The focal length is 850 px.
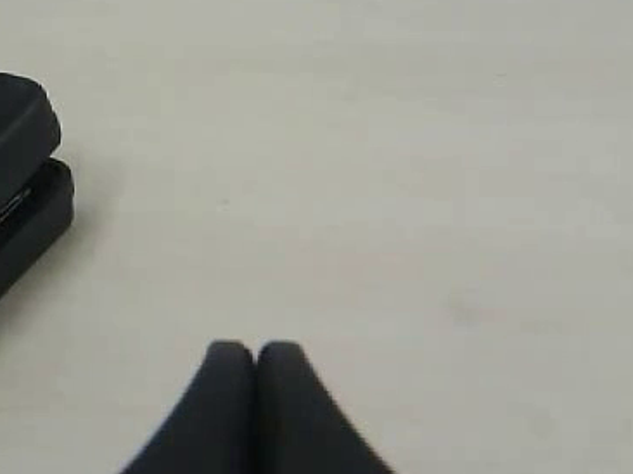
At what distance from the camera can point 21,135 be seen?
0.337 metres

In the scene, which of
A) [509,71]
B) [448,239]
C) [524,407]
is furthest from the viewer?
[509,71]

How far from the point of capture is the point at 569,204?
1.382 feet

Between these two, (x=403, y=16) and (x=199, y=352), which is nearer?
(x=199, y=352)

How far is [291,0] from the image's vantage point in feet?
1.899

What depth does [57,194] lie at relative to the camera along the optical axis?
36.9 cm

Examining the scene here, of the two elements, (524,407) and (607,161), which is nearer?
(524,407)

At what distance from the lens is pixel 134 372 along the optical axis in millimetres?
326

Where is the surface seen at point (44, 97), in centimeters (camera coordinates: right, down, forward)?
(-11.5, -5.9, 34.8)

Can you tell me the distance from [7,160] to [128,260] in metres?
0.071

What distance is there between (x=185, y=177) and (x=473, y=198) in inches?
5.53

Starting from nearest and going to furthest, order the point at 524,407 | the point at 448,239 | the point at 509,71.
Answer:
the point at 524,407 < the point at 448,239 < the point at 509,71

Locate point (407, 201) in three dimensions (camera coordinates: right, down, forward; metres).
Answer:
(0.043, -0.017, 0.417)

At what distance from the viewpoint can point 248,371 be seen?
106 mm

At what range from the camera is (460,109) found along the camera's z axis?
481mm

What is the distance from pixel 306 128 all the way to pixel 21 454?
9.23 inches

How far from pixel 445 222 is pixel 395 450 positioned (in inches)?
5.13

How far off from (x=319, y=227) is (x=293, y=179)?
0.128 ft

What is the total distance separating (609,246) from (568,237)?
0.018m

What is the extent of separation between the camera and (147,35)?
535 mm

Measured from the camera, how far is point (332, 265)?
38.0 cm

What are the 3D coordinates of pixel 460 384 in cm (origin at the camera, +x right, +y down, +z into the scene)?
(5.4, 5.6, 33.5)

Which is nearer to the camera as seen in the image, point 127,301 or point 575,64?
point 127,301
